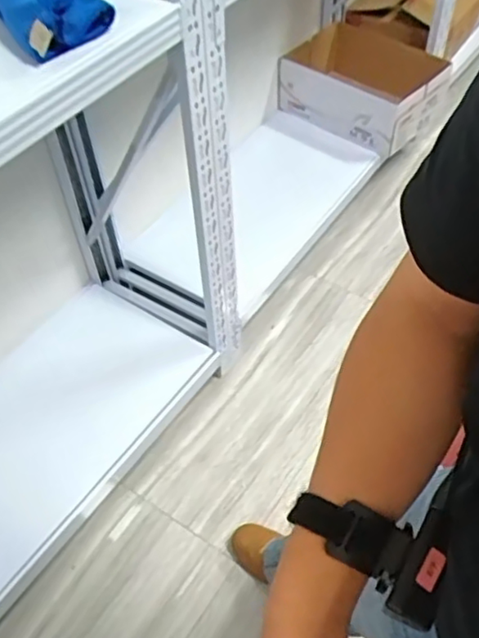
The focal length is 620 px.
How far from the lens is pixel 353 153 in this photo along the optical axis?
1.90 m

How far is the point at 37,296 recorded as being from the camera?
1496 mm

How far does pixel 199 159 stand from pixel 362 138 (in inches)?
38.60

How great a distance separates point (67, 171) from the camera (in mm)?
1218

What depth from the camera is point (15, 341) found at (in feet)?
5.07

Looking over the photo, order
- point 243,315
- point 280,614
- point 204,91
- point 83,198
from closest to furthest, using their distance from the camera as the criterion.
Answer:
1. point 280,614
2. point 204,91
3. point 83,198
4. point 243,315

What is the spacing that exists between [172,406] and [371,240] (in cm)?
83.4

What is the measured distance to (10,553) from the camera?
1405mm

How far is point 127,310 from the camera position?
4.985 feet

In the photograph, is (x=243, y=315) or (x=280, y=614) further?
(x=243, y=315)

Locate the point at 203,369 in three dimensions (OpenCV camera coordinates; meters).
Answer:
(-0.086, 0.121, 1.457)

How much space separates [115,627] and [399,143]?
152.6cm

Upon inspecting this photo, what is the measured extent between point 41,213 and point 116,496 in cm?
62.5

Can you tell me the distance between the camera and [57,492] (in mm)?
1440

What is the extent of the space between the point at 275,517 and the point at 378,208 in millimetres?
1046

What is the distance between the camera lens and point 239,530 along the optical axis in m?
1.27

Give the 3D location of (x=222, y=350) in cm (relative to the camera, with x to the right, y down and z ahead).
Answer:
(-4.0, 7.7, 148.2)

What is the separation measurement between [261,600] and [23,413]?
64.5 cm

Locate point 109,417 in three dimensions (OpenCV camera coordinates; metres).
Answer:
(-0.306, 0.234, 1.451)

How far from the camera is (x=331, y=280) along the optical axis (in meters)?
1.77

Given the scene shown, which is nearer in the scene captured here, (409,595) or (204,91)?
(409,595)

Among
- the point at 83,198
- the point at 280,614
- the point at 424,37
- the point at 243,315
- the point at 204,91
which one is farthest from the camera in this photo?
the point at 424,37

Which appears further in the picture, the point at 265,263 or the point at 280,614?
the point at 265,263
